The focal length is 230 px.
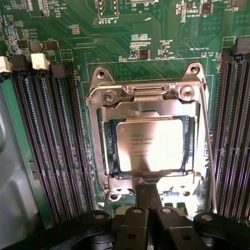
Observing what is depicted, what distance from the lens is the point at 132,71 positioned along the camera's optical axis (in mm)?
141

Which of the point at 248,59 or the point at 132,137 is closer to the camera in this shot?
the point at 248,59

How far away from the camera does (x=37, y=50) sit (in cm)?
13.6

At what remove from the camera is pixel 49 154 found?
6.43 inches

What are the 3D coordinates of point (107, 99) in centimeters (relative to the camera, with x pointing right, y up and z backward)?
(-1.0, 1.5, -14.2)

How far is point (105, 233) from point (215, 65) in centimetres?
11.0

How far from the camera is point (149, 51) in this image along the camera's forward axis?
0.446 feet

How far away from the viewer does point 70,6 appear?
0.416ft

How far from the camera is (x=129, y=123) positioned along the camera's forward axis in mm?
147

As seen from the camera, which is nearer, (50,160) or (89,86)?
(89,86)

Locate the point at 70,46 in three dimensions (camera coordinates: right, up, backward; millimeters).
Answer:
(-31, 45, -136)

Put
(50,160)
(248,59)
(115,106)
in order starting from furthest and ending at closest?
(50,160), (115,106), (248,59)

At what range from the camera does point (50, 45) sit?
0.443ft

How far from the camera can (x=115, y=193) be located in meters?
0.17

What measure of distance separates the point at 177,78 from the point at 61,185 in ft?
0.37

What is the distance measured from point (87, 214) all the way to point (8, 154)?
80 mm

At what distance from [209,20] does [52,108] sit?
10.6 cm
